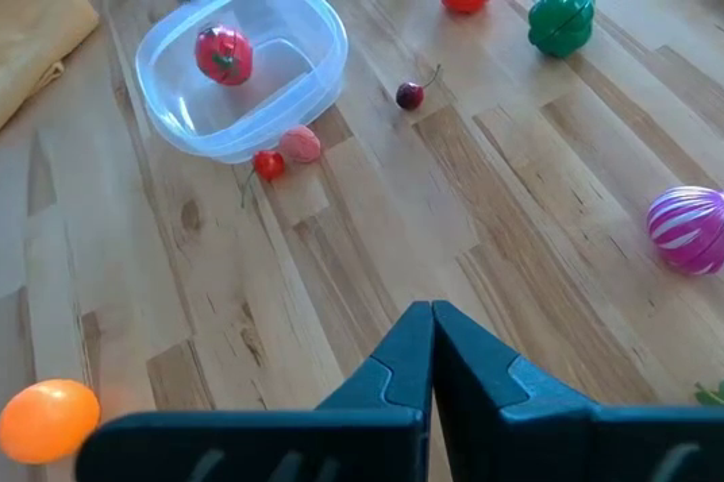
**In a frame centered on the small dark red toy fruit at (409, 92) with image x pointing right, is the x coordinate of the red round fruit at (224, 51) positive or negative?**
negative

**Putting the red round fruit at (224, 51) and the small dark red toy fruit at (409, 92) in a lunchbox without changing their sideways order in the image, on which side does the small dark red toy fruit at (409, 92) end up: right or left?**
right

